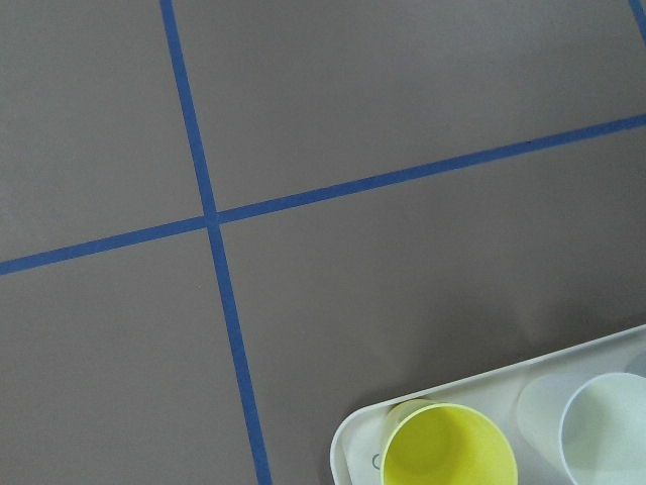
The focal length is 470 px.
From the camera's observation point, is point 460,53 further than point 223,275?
Yes

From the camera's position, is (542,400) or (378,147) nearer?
(542,400)

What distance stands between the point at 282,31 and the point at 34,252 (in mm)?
268

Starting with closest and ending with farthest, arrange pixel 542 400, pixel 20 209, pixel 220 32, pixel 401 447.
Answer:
pixel 542 400, pixel 401 447, pixel 20 209, pixel 220 32

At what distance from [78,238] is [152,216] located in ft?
0.196

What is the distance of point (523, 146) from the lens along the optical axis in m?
0.387

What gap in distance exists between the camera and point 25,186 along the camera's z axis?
0.373 meters

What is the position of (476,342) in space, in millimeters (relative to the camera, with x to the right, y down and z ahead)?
(118, 74, 360)

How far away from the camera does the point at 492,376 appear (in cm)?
35.4

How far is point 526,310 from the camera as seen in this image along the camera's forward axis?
365mm

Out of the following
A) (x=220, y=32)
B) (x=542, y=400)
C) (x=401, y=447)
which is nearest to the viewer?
(x=542, y=400)

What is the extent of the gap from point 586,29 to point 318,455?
41.6 centimetres

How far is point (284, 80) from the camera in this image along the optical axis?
0.392 metres

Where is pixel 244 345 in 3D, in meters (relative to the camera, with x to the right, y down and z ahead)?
(-0.060, 0.076, 0.357)

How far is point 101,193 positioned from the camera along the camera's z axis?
37.4cm

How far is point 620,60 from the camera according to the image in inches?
15.78

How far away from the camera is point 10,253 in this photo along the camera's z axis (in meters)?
0.364

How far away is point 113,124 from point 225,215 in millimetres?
120

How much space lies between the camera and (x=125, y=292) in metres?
0.361

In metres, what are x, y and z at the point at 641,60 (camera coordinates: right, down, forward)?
(0.273, -0.159, 0.401)

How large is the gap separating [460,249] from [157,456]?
0.906 ft

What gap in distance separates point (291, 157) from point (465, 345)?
202mm

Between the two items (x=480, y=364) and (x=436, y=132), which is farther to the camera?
(x=436, y=132)
